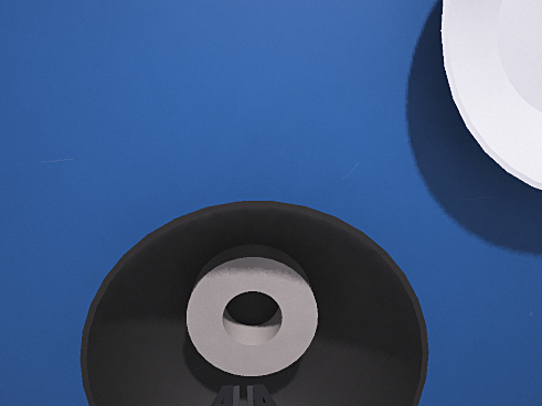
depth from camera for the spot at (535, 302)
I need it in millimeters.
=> About 239 millimeters from the camera.
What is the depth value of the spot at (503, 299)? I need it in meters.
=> The spot at (503, 299) sits about 0.238 meters away.
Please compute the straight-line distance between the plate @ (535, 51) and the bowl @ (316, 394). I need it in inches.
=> Just about 8.9 inches.
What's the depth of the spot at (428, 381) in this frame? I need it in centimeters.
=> Depth: 24.9 centimeters.
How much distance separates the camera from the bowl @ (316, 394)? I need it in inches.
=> Roughly 9.1 inches.
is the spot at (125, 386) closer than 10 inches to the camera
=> yes
